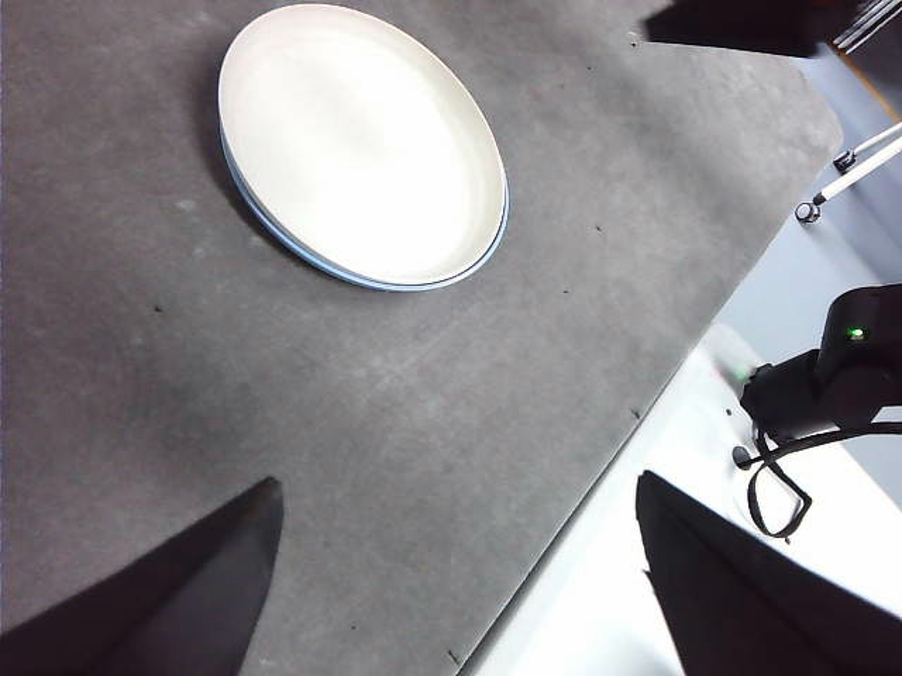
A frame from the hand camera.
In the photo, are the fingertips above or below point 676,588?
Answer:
above
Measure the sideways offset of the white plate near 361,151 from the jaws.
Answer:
left 7.2 cm
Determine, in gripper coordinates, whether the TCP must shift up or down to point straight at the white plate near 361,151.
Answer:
up
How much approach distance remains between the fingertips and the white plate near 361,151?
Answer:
roughly 36.6 cm
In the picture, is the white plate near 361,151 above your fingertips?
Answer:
yes
